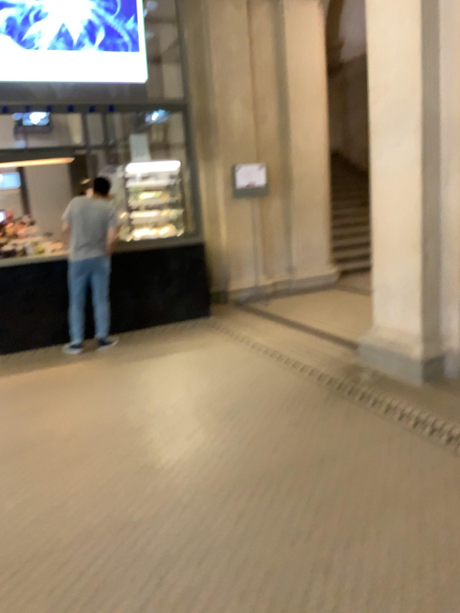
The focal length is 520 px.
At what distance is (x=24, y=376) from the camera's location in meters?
4.66

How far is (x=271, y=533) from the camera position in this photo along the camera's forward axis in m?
2.25

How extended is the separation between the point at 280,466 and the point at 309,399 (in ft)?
3.04

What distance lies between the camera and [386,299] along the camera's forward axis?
4090 millimetres

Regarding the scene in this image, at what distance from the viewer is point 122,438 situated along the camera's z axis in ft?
10.7

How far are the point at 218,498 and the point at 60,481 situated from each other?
2.97 ft

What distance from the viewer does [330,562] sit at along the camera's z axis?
2.05 metres

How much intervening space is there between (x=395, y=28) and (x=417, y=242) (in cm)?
145

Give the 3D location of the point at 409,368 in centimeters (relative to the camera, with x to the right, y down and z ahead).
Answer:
(134, 48, 387)

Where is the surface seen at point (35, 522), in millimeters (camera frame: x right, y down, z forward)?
(-928, 1034, 2457)

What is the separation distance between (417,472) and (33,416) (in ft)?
8.57

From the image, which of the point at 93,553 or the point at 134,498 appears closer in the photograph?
the point at 93,553

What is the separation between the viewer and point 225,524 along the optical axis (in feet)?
7.68

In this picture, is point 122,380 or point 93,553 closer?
point 93,553

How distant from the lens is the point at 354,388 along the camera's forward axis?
380cm

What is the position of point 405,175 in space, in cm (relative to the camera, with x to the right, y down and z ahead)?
(125, -94, 372)

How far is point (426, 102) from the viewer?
3.56 metres

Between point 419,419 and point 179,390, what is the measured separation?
5.81 feet

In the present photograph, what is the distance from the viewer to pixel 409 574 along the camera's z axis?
6.42 ft

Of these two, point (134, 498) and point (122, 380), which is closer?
point (134, 498)

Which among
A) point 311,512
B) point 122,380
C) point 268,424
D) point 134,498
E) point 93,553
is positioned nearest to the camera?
point 93,553

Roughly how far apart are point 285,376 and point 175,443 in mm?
1300

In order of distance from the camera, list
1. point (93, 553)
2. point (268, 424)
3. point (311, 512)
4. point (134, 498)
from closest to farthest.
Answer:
1. point (93, 553)
2. point (311, 512)
3. point (134, 498)
4. point (268, 424)
